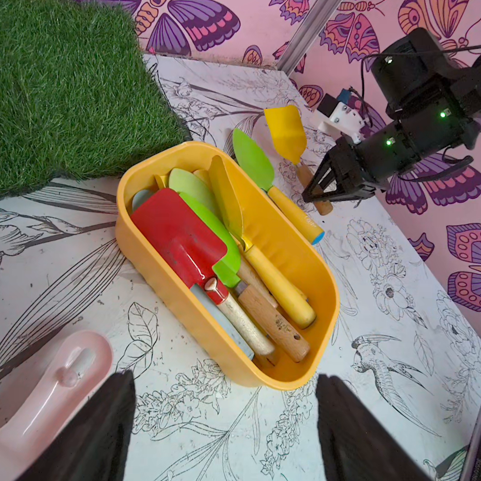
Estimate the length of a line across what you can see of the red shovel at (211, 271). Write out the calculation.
Actual span ~ 18.4 cm
Edges: (150, 198), (275, 348)
Apparent span = sqrt((275 - 150)**2 + (348 - 198)**2) = 195 px
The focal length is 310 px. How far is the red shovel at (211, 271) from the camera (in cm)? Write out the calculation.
Depth = focal length * actual span / apparent span = 310 * 18.4 / 195 = 29.3 cm
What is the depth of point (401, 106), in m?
0.351
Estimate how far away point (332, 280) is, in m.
0.344
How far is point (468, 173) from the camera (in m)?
0.548
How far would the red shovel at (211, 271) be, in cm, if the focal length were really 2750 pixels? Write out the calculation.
Depth = focal length * actual span / apparent span = 2750 * 18.4 / 195 = 259.5 cm
